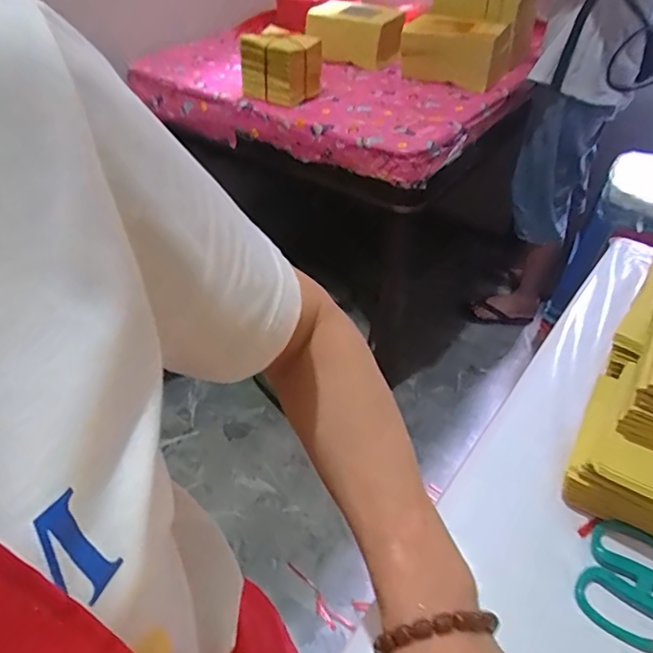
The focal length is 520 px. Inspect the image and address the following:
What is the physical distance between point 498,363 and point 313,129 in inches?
41.82

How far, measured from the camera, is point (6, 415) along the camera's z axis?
5.51 inches

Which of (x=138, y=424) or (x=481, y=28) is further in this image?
(x=481, y=28)

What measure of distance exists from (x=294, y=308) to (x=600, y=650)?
0.327 meters

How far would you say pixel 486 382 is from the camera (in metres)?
1.795

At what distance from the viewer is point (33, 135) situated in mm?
158

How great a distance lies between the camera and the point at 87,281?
16.6 cm

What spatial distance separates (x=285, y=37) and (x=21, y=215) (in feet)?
4.144

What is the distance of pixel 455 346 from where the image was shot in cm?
204.5

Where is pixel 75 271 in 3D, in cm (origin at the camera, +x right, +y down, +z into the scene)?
(-7.8, -1.7, 16.3)

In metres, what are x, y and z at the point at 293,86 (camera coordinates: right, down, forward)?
(-0.080, -0.584, 1.271)

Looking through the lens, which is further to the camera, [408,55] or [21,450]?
[408,55]

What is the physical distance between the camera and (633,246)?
686 millimetres

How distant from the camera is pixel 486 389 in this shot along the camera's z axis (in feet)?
5.832

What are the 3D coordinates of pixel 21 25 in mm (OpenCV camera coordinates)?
(-95, -94, 163)

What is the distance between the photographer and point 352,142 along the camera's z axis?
113.2 centimetres

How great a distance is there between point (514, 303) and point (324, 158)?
40.01 inches

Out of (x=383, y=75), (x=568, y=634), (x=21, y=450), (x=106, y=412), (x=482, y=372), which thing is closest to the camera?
(x=21, y=450)

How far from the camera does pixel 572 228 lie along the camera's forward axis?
1729mm

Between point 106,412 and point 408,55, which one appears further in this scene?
point 408,55

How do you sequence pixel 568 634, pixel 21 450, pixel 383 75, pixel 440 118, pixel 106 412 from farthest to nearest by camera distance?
pixel 383 75 > pixel 440 118 > pixel 568 634 > pixel 106 412 > pixel 21 450

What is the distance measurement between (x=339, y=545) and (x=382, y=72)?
124.7 centimetres

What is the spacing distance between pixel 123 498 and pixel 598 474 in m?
0.353
